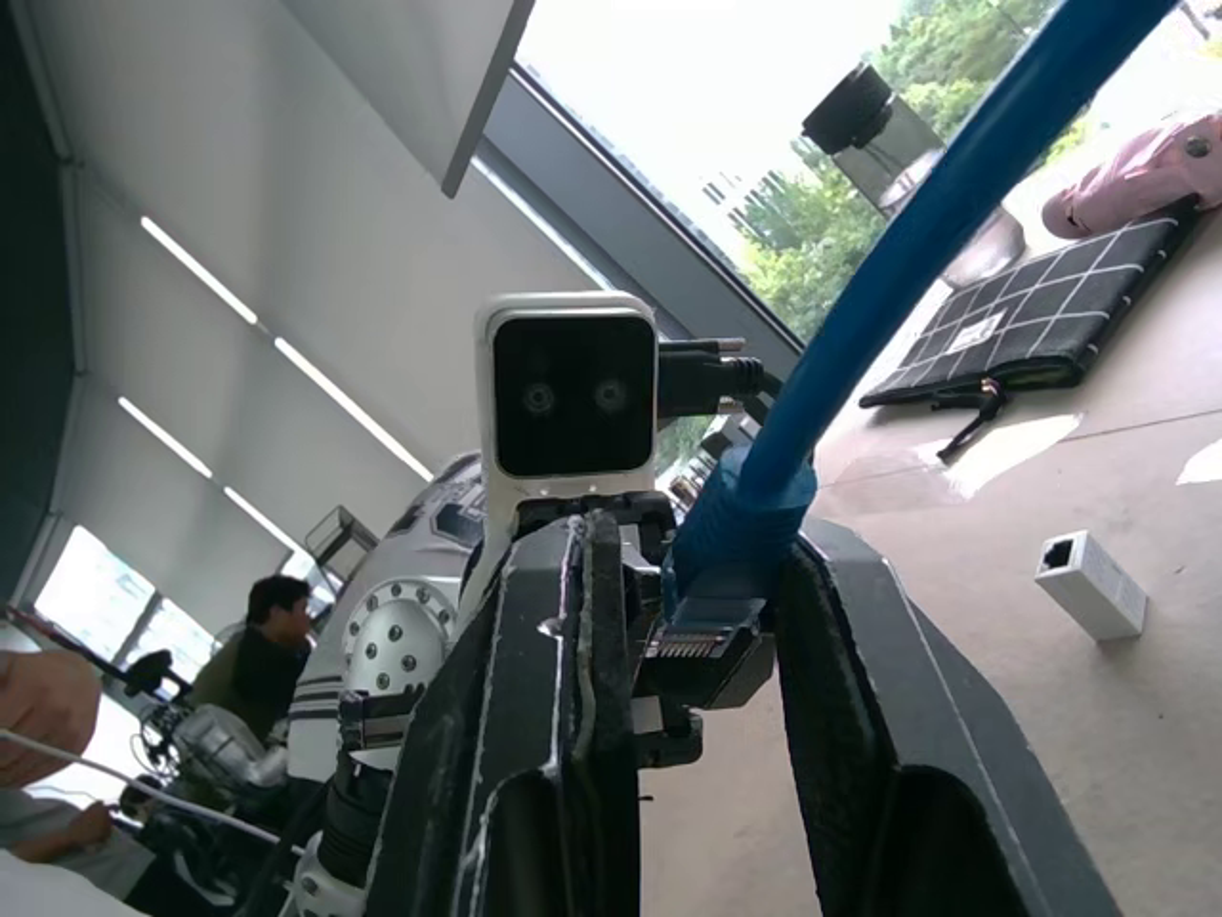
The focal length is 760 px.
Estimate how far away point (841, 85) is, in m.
0.565
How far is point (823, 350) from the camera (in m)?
0.068
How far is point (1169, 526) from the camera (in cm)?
27.4
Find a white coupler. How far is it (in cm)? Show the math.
Location: (1093, 585)
Opposite edges: (1069, 612), (1117, 563)
Size in the image = √((1117 − 1069)² + (612 − 563)²) = 69 px
True size ≈ 2.4 cm
Distance = focal length × true size ÷ size in the image = 760 × 2.4 ÷ 69 = 26.4 cm
